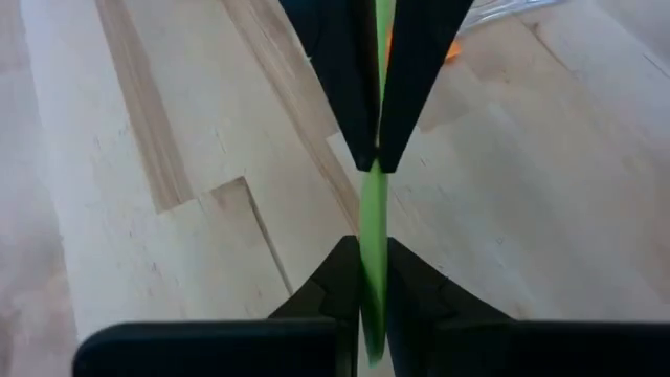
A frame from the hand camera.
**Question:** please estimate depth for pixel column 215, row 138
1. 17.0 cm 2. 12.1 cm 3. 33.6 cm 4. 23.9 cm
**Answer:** 1. 17.0 cm

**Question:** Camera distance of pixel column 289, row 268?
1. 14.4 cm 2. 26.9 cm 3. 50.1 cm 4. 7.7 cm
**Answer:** 1. 14.4 cm

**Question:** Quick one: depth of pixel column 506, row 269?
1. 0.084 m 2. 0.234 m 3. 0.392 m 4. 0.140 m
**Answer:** 4. 0.140 m

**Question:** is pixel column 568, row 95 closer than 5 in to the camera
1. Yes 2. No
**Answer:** 2. No

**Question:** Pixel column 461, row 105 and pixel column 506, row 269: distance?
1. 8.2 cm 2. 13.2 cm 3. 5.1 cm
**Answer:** 1. 8.2 cm

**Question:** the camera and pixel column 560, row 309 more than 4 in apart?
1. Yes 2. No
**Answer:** 1. Yes

